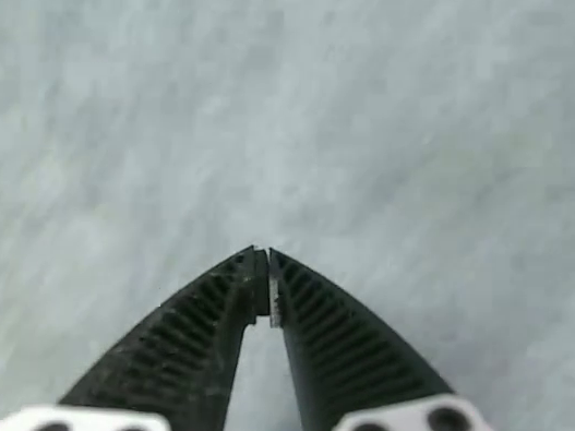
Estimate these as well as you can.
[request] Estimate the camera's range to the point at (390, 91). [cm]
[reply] 17.2
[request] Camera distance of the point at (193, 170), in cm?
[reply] 17.3
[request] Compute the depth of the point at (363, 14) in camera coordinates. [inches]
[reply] 6.4
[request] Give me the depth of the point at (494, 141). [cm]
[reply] 18.3
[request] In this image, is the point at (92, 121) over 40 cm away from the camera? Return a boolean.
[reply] false
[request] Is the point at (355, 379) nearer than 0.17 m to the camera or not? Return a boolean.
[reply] true
